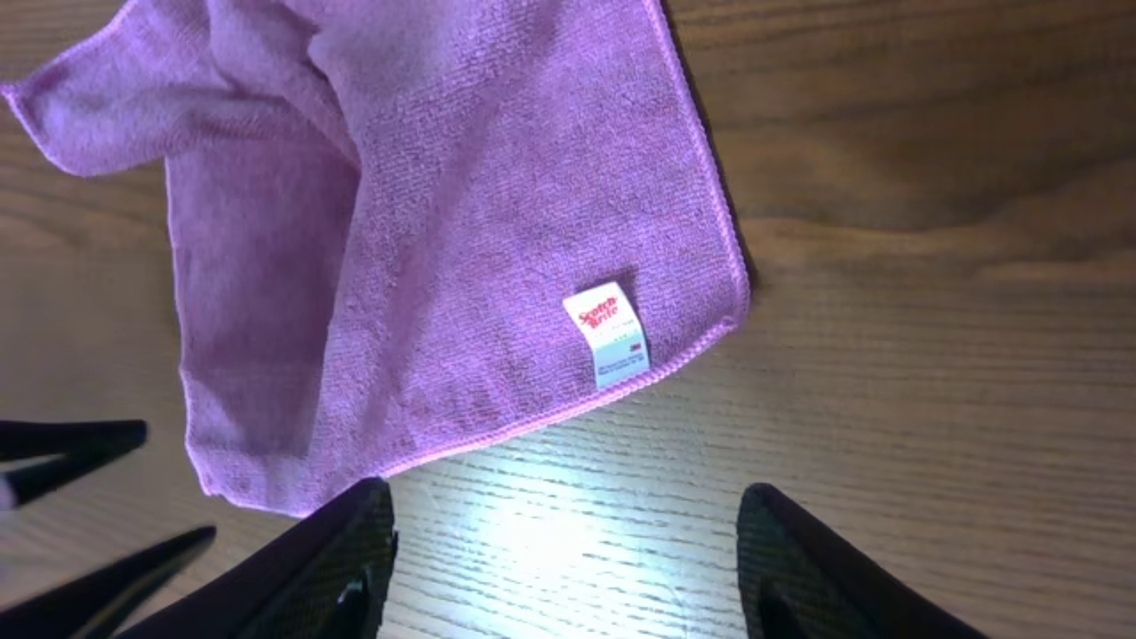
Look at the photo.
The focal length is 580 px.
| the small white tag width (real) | 0.8 inches |
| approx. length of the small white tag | 1.3 inches |
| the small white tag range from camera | 8.2 inches |
